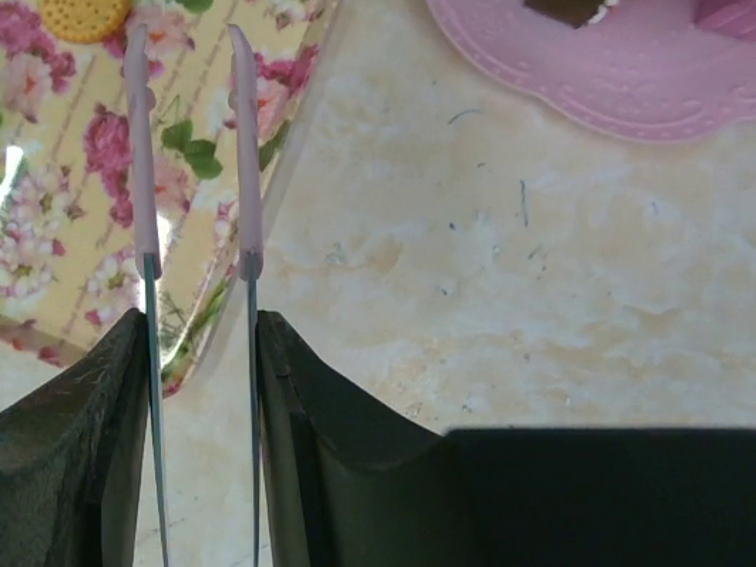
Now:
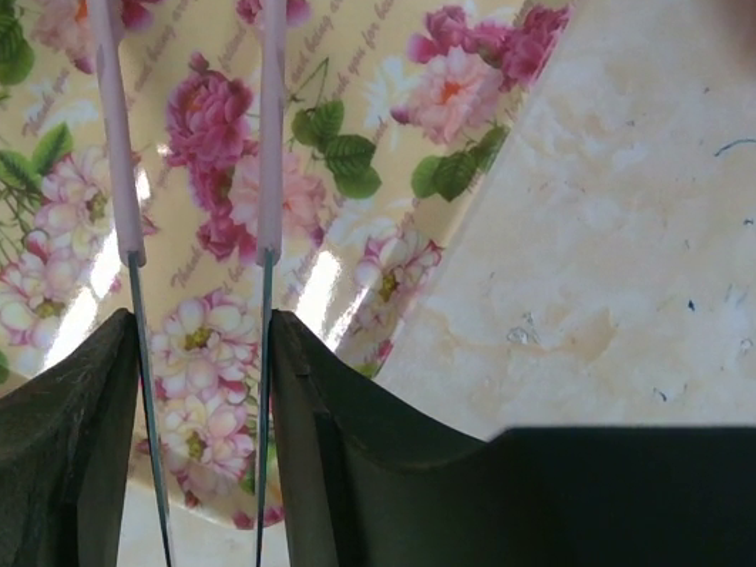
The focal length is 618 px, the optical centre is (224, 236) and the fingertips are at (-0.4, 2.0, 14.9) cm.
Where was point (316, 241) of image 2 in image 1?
[185, 209]
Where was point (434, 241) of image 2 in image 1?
[258, 199]
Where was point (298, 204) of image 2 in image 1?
[170, 187]
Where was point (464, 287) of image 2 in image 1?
[290, 229]
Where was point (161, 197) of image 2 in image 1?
[84, 192]
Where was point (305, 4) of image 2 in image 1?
[160, 65]
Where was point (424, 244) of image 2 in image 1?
[253, 202]
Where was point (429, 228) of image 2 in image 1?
[256, 192]
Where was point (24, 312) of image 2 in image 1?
[7, 275]
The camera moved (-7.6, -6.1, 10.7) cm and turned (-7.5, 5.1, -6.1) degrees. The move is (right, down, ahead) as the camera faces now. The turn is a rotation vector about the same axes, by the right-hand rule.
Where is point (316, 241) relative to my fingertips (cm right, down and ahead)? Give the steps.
In image 1: (185, 209)
Lens distortion: small
Corrected for the turn = (185, 209) rotated by (7.5, -5.1, 6.1) degrees = (136, 119)
Shift in x = 136 - 316 = -180 px
Pixels from centre = 136 - 224 = -88 px
Depth = (focal length * move right - pixels from centre * move ahead) / shift = (618 * (-7.6) - (-88) * 10.7) / (-180) = (-4696.8 - (-941.6)) / (-180) = -3755.2 / (-180) = 20.9 cm
Right of the camera = (x - centre x) * depth / focal length = (316 - 224) * 20.9 / 618 = 3.1 cm
Down from the camera = (y - centre y) * depth / focal length = (241 - 236) * 20.9 / 618 = 0.2 cm
Offset = (right, down, depth) - fingertips = (3.1, 0.2, 20.9) - (-0.4, 2.0, 14.9) = (3.5, -1.8, 6.0) cm
Would closing now pinch that exact spot? no
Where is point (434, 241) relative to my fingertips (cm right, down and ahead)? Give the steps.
In image 1: (258, 199)
Lens distortion: small
Corrected for the turn = (258, 199) rotated by (7.5, -5.1, 6.1) degrees = (211, 118)
Shift in x = 211 - 434 = -223 px
Pixels from centre = 211 - 224 = -13 px
Depth = (focal length * move right - pixels from centre * move ahead) / shift = (618 * (-7.6) - (-13) * 10.7) / (-223) = (-4696.8 - (-139.1)) / (-223) = -4557.7 / (-223) = 20.4 cm
Right of the camera = (x - centre x) * depth / focal length = (434 - 224) * 20.4 / 618 = 6.9 cm
Down from the camera = (y - centre y) * depth / focal length = (241 - 236) * 20.4 / 618 = 0.2 cm
Offset = (right, down, depth) - fingertips = (6.9, 0.2, 20.4) - (-0.4, 2.0, 14.9) = (7.3, -1.8, 5.5) cm
Would closing now pinch that exact spot? no
